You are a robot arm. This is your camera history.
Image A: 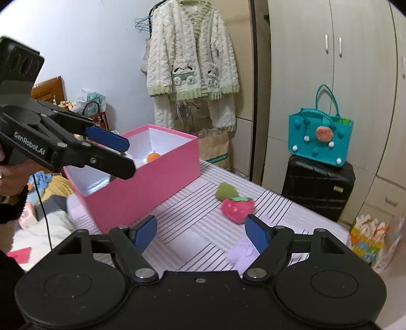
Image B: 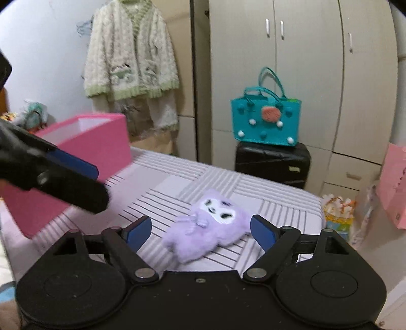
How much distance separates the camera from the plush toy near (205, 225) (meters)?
Its depth is about 0.193 meters.
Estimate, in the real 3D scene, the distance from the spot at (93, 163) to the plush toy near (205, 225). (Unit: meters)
0.227 meters or so.
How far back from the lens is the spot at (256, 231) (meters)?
0.131 meters, roughly.
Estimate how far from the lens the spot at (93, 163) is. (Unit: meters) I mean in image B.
Roughly 0.292 meters from the viewpoint.
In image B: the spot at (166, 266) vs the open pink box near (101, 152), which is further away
the open pink box near (101, 152)
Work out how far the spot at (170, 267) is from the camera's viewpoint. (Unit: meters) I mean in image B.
0.180 meters or so.
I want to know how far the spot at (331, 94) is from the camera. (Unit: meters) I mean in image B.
Roughly 0.668 meters from the viewpoint.
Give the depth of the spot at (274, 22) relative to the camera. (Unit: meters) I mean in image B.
That's 0.619 meters.
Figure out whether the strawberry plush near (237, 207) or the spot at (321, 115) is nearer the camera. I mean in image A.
Closer: the strawberry plush near (237, 207)
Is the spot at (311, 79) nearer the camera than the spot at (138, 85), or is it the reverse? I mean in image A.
The spot at (311, 79).
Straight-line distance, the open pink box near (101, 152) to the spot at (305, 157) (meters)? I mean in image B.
approx 0.734 meters
